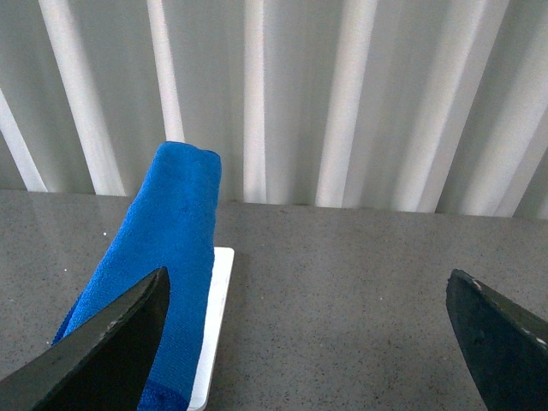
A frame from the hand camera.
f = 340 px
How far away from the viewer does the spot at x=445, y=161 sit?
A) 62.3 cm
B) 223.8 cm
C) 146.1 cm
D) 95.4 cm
A
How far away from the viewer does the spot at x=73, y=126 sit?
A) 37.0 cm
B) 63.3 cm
B
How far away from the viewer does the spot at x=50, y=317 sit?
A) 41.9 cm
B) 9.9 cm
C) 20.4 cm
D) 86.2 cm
A
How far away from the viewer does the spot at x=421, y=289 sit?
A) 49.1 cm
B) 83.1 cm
A
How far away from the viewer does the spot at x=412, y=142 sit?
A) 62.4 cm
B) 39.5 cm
A
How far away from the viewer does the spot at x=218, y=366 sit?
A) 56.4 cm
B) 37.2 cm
B
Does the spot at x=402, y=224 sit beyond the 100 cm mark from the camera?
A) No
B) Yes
A
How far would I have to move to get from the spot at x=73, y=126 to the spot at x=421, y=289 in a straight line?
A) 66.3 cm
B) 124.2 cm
A
